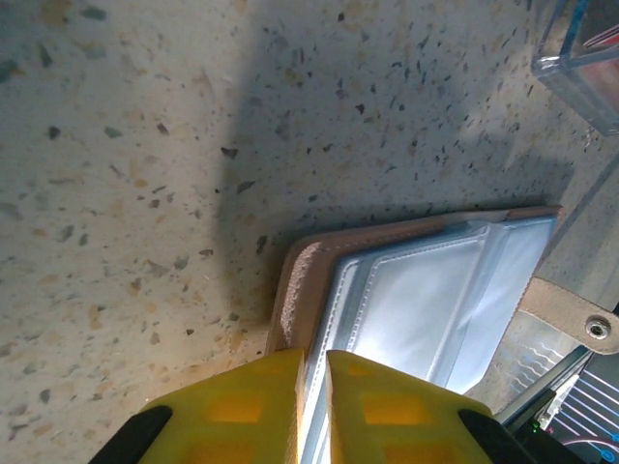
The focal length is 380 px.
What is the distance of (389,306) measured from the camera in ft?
0.34

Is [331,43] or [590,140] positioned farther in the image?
[590,140]

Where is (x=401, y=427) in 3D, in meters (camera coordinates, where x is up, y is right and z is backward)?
(-0.030, 0.014, -0.058)

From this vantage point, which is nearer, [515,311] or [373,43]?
[373,43]

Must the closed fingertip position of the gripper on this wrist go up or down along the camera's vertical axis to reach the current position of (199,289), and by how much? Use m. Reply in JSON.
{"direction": "up", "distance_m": 0.023}

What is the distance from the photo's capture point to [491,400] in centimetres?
29.4

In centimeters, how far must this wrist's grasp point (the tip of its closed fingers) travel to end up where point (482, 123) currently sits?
8.6

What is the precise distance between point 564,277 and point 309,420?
0.805 feet

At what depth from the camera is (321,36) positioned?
0.220ft

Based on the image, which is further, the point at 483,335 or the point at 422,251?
the point at 483,335

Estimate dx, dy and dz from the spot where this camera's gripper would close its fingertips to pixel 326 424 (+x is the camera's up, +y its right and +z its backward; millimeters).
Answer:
(-22, 4, -15)

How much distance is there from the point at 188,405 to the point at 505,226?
117mm

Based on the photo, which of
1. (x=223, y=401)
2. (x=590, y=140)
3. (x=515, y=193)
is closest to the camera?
(x=223, y=401)

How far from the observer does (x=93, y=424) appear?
73 mm

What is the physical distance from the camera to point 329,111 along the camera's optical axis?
75 mm

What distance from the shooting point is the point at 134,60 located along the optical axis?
51 mm

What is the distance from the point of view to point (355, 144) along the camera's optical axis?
0.275 ft

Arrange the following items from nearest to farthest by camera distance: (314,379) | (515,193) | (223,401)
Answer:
(223,401) → (314,379) → (515,193)

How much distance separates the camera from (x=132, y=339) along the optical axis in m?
0.07

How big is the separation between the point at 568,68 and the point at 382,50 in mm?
72

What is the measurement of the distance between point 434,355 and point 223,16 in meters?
0.13

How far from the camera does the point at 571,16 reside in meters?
0.11

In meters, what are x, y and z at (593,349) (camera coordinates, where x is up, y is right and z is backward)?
(-0.058, 0.140, -0.183)

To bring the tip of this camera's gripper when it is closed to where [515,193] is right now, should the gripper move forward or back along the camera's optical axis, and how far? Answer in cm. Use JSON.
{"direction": "forward", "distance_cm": 5.7}

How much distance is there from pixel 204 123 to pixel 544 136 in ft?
0.45

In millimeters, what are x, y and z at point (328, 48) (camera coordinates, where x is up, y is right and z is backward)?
(34, 3, -69)

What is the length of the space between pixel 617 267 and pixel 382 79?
1.478 feet
